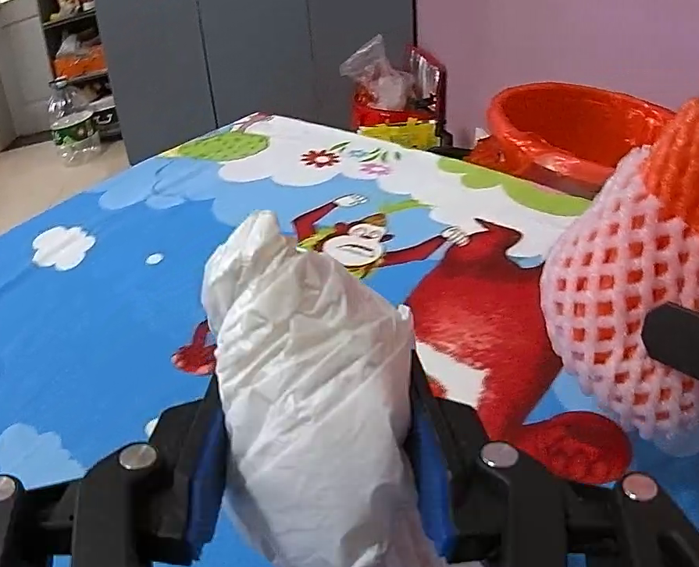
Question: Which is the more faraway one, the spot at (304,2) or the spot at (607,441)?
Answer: spot at (304,2)

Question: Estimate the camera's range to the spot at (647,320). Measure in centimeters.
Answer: 12.7

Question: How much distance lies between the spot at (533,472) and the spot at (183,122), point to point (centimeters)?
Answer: 193.5

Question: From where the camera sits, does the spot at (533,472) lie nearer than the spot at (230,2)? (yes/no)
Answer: Yes.

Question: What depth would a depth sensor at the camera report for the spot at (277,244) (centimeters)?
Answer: 9.5

